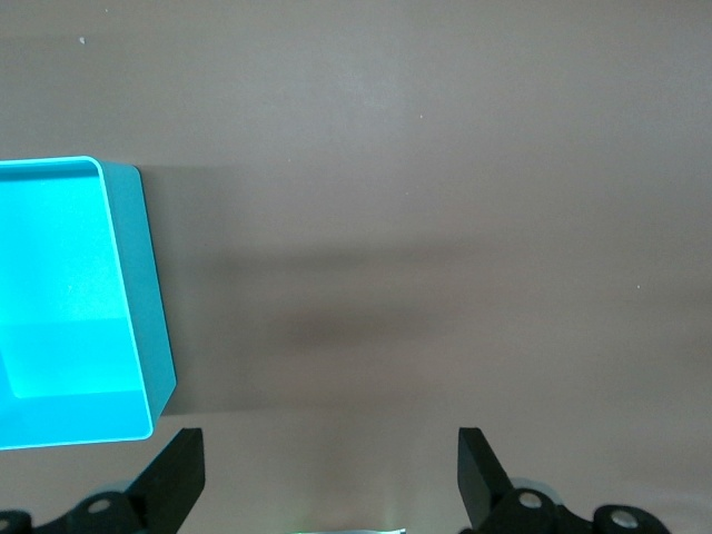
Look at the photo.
Can you tell how far the turquoise bin at (139, 278) is from the camera, in centimeters? Leave out the unit.
49.8
How far back from the lens is pixel (146, 267), in centimeters? Leave out the unit.
52.1
please estimate depth for pixel (669, 287)
I need it in centimeters. Leave out the unit.
58.4
